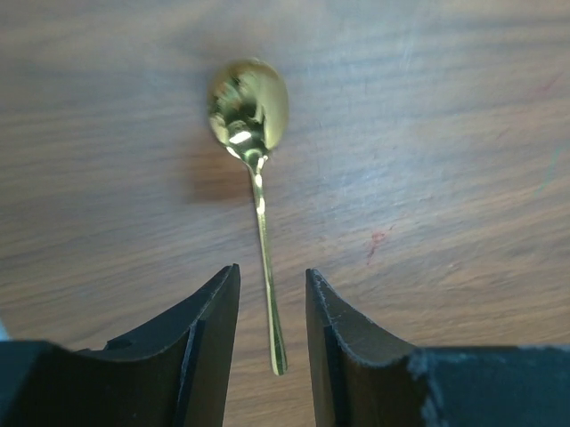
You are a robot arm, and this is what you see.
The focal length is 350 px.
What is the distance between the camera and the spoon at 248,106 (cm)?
15.7
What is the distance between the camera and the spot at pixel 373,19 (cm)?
17.5
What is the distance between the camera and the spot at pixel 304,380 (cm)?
25.9
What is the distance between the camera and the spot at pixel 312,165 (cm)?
19.8
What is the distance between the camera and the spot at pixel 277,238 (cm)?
21.2
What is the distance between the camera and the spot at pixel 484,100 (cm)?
20.1
